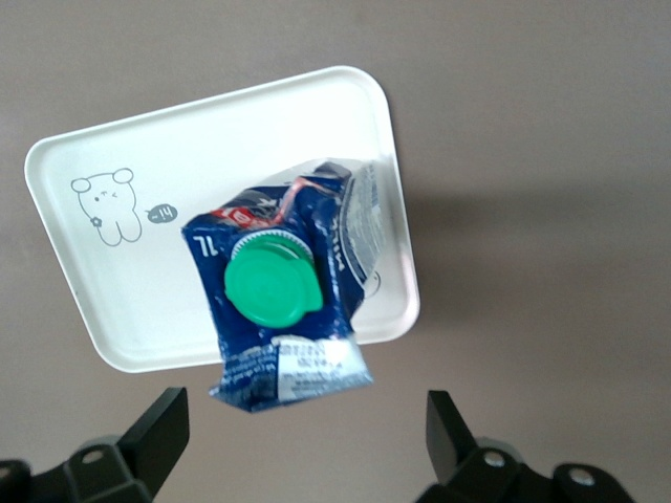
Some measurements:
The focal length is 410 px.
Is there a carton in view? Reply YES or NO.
YES
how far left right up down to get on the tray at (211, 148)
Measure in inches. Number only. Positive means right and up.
(-3.5, 4.9)
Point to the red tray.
no red tray in this image
